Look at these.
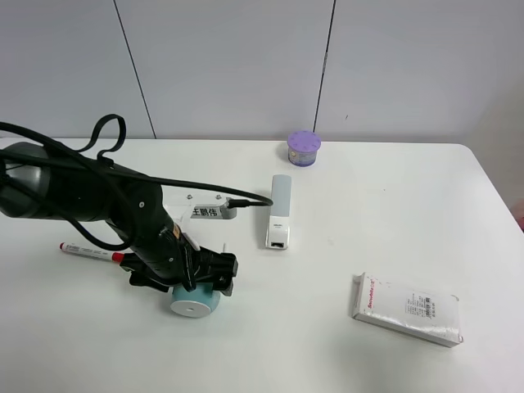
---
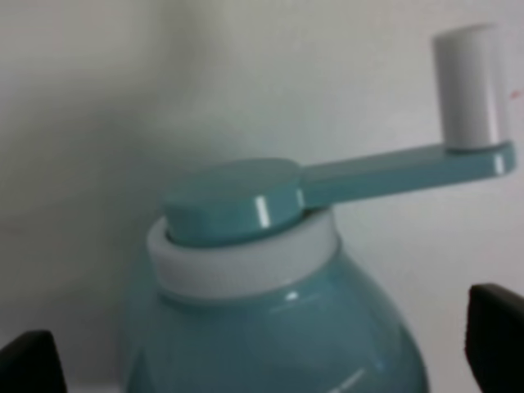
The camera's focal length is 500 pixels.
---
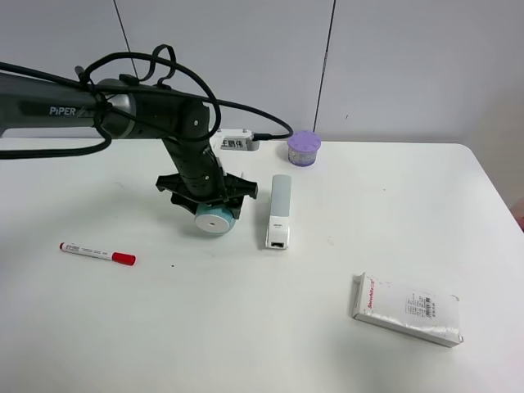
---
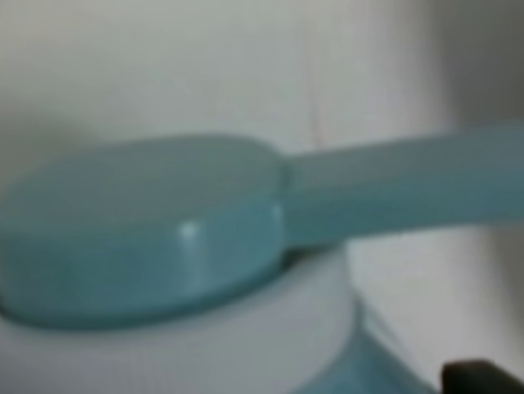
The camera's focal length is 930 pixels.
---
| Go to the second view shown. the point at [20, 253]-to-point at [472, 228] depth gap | 3.5 centimetres. |
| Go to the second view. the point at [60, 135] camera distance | 13.0 centimetres. |
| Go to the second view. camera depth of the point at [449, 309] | 17.7 centimetres. |
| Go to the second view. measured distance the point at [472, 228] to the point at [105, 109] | 12.3 centimetres. |
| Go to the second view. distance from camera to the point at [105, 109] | 13.2 centimetres. |
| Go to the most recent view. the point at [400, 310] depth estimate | 17.4 centimetres. |
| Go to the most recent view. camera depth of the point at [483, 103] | 16.7 centimetres. |
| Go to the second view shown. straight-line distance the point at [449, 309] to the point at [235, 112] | 10.4 centimetres. |
